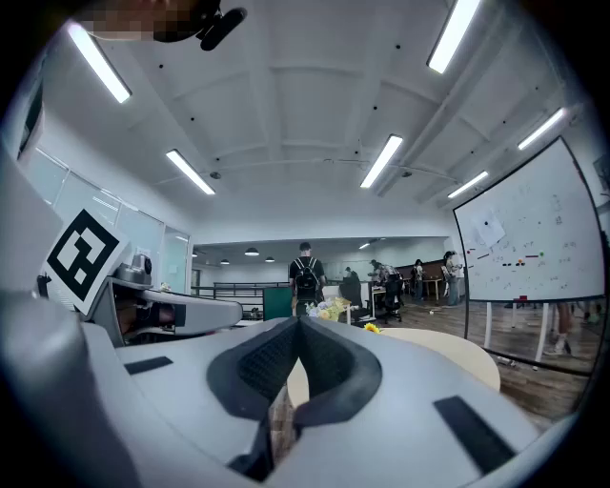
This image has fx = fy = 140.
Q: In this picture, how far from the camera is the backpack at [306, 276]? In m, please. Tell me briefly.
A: Looks like 1.83 metres.
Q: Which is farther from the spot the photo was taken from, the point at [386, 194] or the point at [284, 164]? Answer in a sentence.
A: My answer is the point at [386, 194].
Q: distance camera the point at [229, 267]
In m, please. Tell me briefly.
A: Somewhere near 4.73 metres.
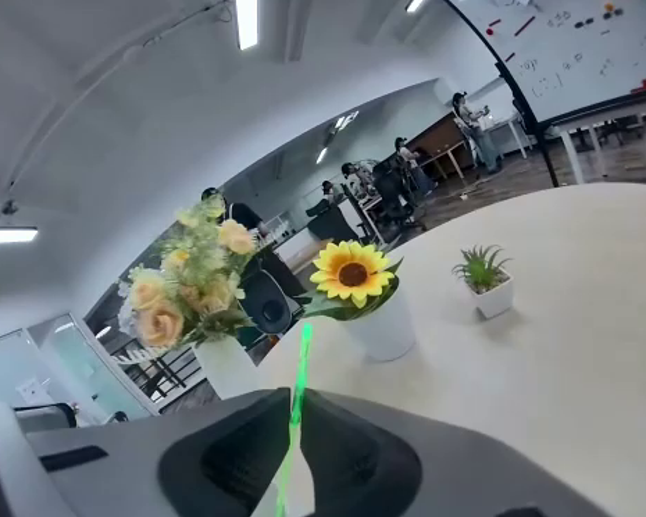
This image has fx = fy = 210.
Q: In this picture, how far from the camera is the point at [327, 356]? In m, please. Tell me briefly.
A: Looks like 0.37 metres.
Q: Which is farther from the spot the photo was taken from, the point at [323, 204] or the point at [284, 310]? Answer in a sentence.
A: My answer is the point at [323, 204].
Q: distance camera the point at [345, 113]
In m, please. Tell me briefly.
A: Somewhere near 2.88 metres.
